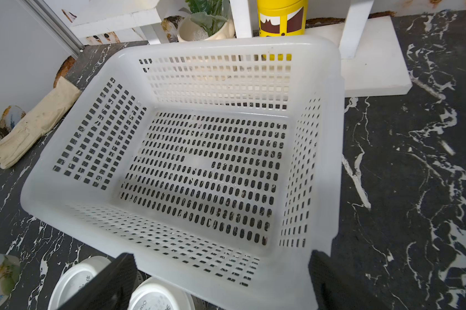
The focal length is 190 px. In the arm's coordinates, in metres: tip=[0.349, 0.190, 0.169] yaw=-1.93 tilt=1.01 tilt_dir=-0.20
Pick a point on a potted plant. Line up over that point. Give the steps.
Potted plant: pixel (207, 24)
Spot straight below the gripper: (249, 266)
Error right in the image: about -0.038 m
Error up in the image: about 0.312 m
Image right, in the arm's axes = (cos(yaw), sin(yaw)) = (cos(-1.93), sin(-1.93)) = (-0.352, -0.936)
Image up, in the arm's axes = (-sin(yaw), cos(yaw)) = (0.936, -0.352)
Move = error right * image right + error up * image up = -0.038 * (-0.352, -0.936) + 0.312 * (0.936, -0.352) = (0.305, -0.074) m
New position = tip + move = (0.349, 0.190) + (0.305, -0.074) = (0.654, 0.116) m
Length of the move = sqrt(0.305^2 + (-0.074)^2) = 0.314 m
Lined up already (within 0.02 m)? 0.314 >= 0.02, so no
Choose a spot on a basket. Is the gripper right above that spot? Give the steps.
Basket: pixel (187, 169)
Spot straight below the gripper: (249, 266)
Error right in the image: about -0.098 m
Error up in the image: about 0.128 m
Image right, in the arm's axes = (cos(yaw), sin(yaw)) = (cos(-1.93), sin(-1.93)) = (-0.352, -0.936)
Image up, in the arm's axes = (-sin(yaw), cos(yaw)) = (0.936, -0.352)
Move = error right * image right + error up * image up = -0.098 * (-0.352, -0.936) + 0.128 * (0.936, -0.352) = (0.154, 0.047) m
New position = tip + move = (0.349, 0.190) + (0.154, 0.047) = (0.503, 0.237) m
Length of the move = sqrt(0.154^2 + 0.047^2) = 0.161 m
Lined up (within 0.02 m)? 0.161 >= 0.02, so no
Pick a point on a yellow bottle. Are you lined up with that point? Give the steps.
Yellow bottle: pixel (281, 2)
Spot straight below the gripper: (249, 266)
Error right in the image: about 0.072 m
Error up in the image: about 0.289 m
Image right, in the arm's axes = (cos(yaw), sin(yaw)) = (cos(-1.93), sin(-1.93)) = (-0.352, -0.936)
Image up, in the arm's axes = (-sin(yaw), cos(yaw)) = (0.936, -0.352)
Move = error right * image right + error up * image up = 0.072 * (-0.352, -0.936) + 0.289 * (0.936, -0.352) = (0.245, -0.169) m
New position = tip + move = (0.349, 0.190) + (0.245, -0.169) = (0.594, 0.021) m
Length of the move = sqrt(0.245^2 + (-0.169)^2) = 0.298 m
Lined up (within 0.02 m)? 0.298 >= 0.02, so no
